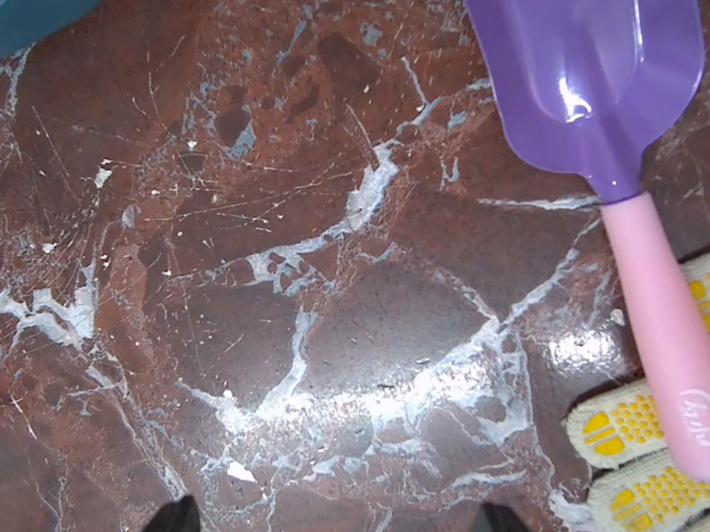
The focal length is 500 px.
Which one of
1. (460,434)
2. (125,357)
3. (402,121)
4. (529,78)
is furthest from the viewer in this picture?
(125,357)

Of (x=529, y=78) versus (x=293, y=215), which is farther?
(x=293, y=215)

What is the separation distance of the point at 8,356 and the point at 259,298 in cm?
15.8

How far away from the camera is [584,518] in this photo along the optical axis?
0.244 metres

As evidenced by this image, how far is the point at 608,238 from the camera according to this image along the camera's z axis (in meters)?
0.208

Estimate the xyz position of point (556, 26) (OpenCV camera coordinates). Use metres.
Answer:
(0.072, -0.080, 0.178)

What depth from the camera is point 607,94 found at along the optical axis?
0.619 ft

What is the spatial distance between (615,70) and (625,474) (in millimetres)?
160

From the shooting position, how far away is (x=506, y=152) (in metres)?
0.205

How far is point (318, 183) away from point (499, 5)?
0.097 m

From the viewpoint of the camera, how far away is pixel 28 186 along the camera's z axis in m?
0.245

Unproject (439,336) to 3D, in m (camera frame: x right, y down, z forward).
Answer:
(0.038, 0.029, 0.232)

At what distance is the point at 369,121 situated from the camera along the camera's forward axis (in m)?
0.210

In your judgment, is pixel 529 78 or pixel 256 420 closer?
pixel 529 78

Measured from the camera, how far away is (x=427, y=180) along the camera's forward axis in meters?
0.213

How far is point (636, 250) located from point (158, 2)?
0.218m

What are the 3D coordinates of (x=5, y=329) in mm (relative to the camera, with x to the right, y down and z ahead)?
(-197, 32, 272)

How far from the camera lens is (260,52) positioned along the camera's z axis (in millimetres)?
209

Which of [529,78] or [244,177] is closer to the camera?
[529,78]

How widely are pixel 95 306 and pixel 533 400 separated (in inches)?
8.76

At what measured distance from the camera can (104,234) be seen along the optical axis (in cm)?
24.6

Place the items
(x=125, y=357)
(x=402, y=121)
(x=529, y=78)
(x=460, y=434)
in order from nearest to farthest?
1. (x=529, y=78)
2. (x=402, y=121)
3. (x=460, y=434)
4. (x=125, y=357)

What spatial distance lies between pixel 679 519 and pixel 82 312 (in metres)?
0.300
